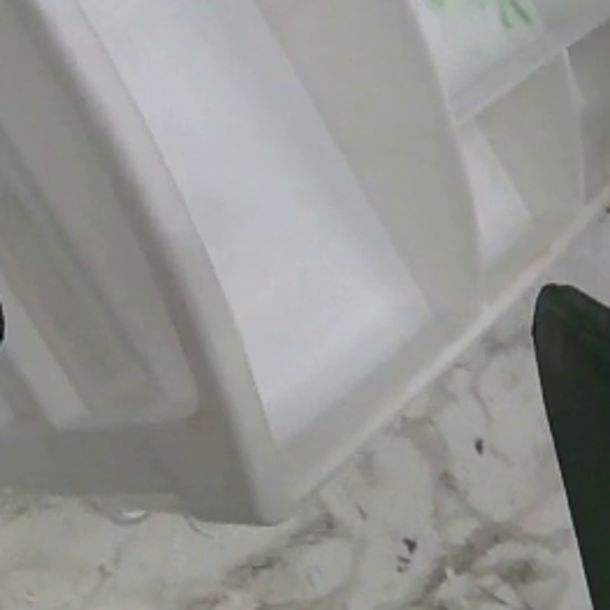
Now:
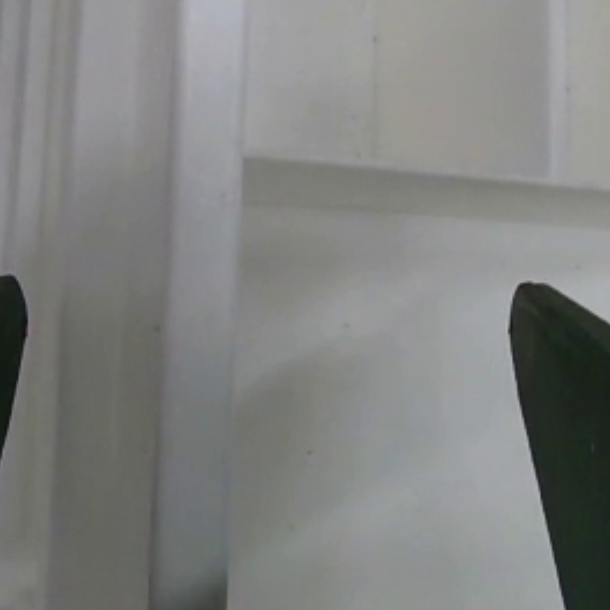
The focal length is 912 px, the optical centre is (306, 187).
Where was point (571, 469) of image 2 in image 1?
on the gripper
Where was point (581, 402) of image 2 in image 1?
on the gripper
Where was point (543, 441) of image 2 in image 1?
on the gripper
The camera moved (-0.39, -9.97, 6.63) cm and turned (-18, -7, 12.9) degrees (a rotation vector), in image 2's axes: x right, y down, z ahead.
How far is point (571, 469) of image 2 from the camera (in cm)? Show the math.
Same point in image 1: it moves with the camera, so can't triangulate
Estimated depth ≈ 11.7 cm
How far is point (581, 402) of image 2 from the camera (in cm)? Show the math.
Same point in image 1: it moves with the camera, so can't triangulate
Estimated depth ≈ 11.3 cm
